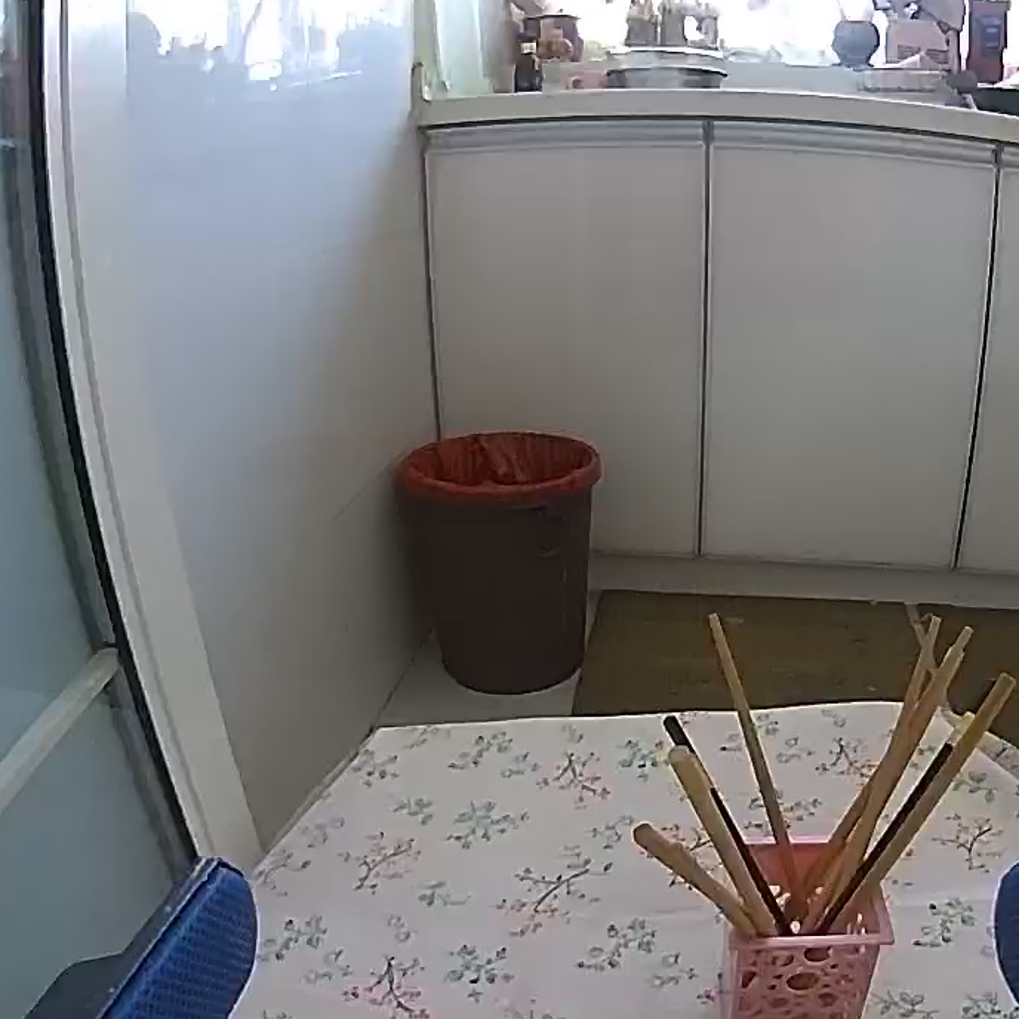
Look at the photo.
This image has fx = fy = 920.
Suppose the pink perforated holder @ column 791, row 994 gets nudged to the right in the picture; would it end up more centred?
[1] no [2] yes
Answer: 1
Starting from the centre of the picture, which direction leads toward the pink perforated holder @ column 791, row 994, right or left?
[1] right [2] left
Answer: 1
